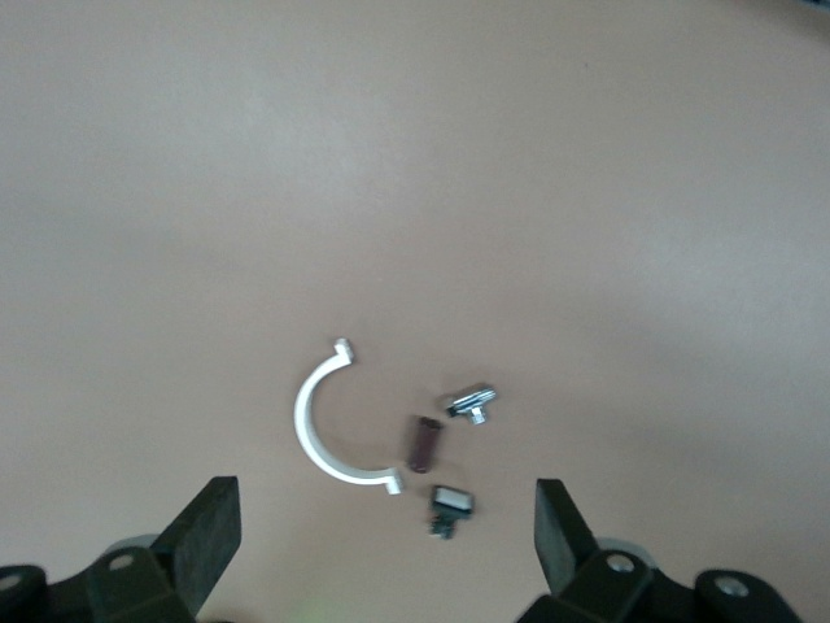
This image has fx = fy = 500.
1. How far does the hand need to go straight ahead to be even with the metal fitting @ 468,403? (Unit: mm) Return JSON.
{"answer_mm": 417}
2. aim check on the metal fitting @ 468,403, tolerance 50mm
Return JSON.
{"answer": false}
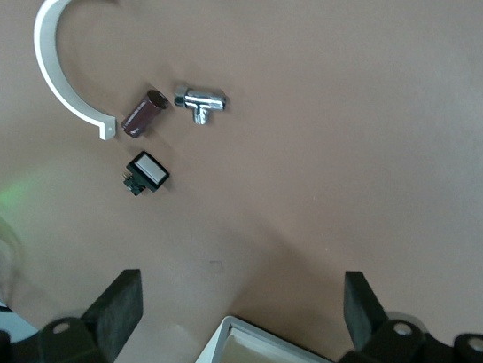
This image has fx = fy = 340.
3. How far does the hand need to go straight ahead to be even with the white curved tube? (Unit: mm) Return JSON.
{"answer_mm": 238}
